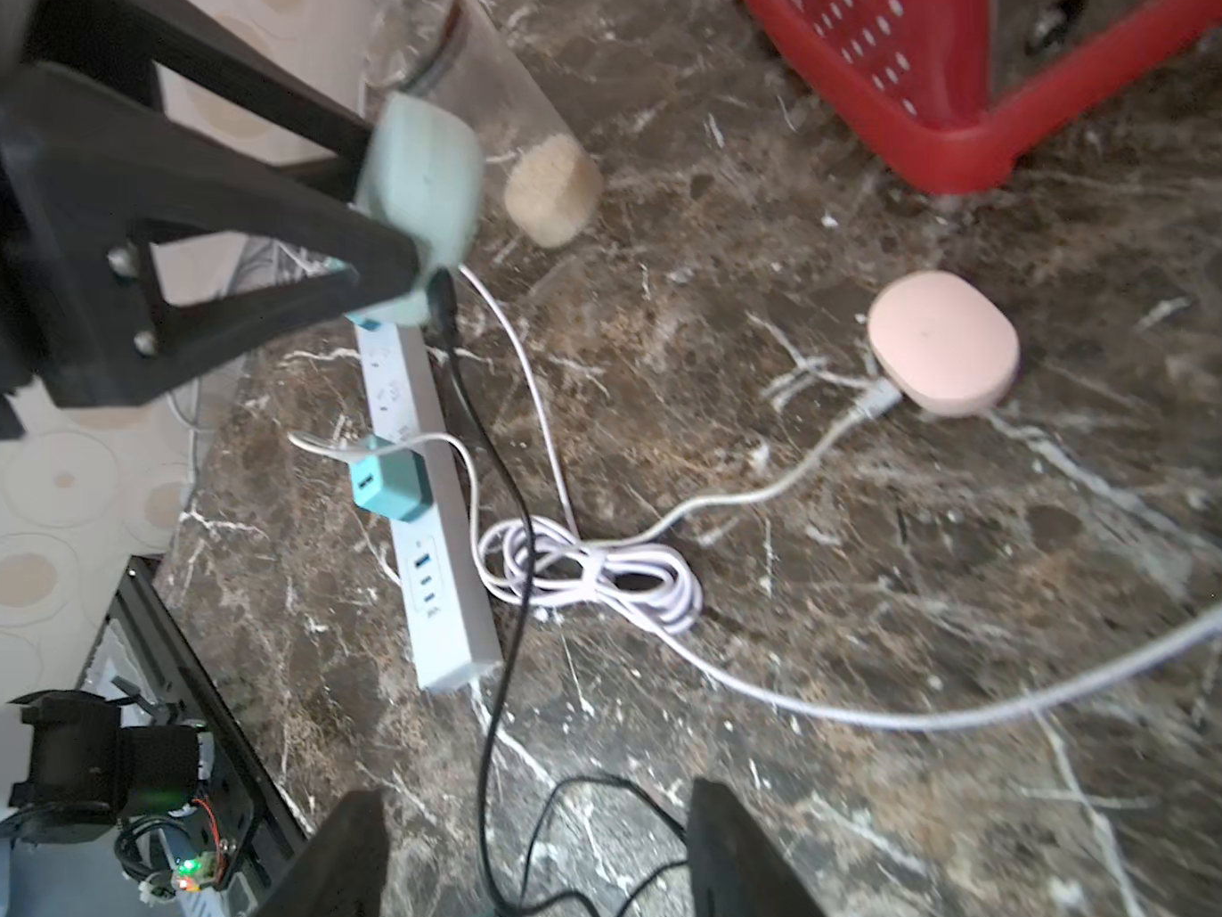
The power strip @ (456,646) is the target; the vertical direction the teal adapter @ (390,478) needs to travel in the image is down.
To bring the teal adapter @ (390,478) to the horizontal middle of the image, push it to the right.
